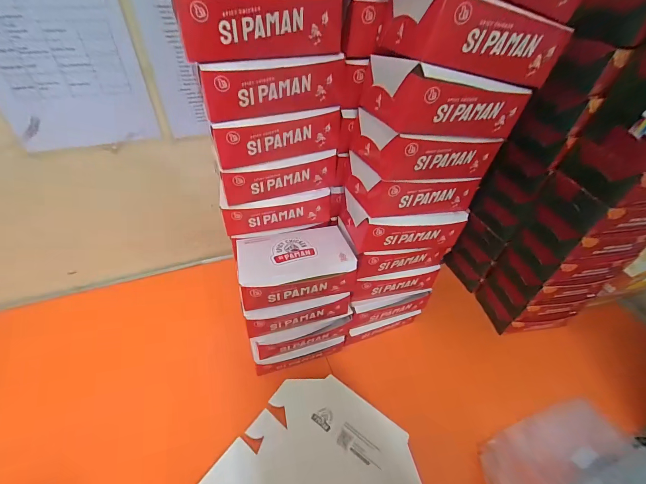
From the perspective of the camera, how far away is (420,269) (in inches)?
22.70

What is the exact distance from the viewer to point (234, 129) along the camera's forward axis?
396mm

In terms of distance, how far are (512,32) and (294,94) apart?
0.793ft

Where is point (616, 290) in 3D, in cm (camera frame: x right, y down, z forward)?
(62.6, 10.3, 66.3)

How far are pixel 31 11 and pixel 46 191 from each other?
0.305 meters

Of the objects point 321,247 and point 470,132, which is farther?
point 321,247

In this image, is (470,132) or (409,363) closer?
(470,132)

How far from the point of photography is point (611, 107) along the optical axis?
439 mm

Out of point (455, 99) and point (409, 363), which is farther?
point (409, 363)

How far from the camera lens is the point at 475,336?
0.776 m

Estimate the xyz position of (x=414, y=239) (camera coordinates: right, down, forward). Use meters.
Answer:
(0.144, -0.005, 0.490)

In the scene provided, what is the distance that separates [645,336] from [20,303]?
1544 mm

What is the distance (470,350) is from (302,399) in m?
0.463

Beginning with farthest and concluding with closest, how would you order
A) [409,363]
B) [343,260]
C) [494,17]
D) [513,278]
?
1. [409,363]
2. [513,278]
3. [343,260]
4. [494,17]

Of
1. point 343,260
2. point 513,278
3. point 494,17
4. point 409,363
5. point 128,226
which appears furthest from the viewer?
point 409,363

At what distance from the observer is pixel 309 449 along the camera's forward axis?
20.79 inches

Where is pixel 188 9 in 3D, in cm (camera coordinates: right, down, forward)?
(-13.2, -22.9, 30.6)

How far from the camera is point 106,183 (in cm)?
64.0

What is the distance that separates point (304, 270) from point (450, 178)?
248 millimetres

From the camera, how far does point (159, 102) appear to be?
0.563 meters

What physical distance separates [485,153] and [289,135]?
10.67 inches

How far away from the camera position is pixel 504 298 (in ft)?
2.252

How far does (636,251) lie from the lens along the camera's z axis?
55.9cm
